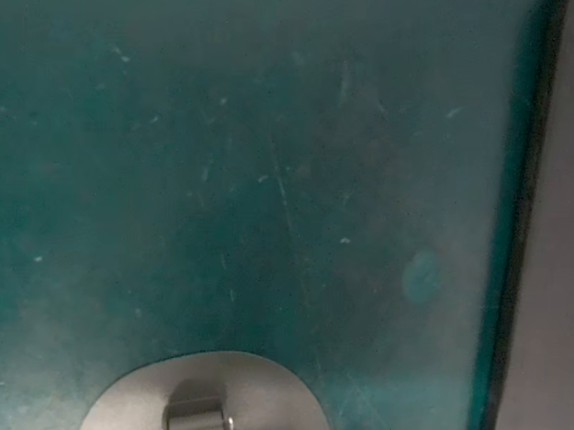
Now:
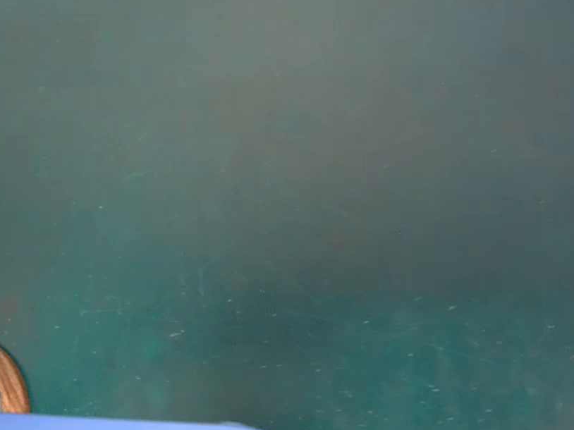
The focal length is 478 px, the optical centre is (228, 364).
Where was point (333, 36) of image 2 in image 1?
out of view
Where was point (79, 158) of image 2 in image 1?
out of view
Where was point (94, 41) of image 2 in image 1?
out of view
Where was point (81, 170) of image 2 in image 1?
out of view
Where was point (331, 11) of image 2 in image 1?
out of view
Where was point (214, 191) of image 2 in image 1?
out of view
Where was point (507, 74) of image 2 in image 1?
out of view
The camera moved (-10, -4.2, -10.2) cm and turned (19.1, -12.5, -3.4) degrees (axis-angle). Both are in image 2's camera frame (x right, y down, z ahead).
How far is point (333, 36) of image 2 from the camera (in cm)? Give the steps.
In image 1: out of view, so can't triangulate
Depth by eye ≈ 27.5 cm
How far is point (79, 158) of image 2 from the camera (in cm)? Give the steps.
In image 1: out of view, so can't triangulate
Depth by eye ≈ 29.4 cm
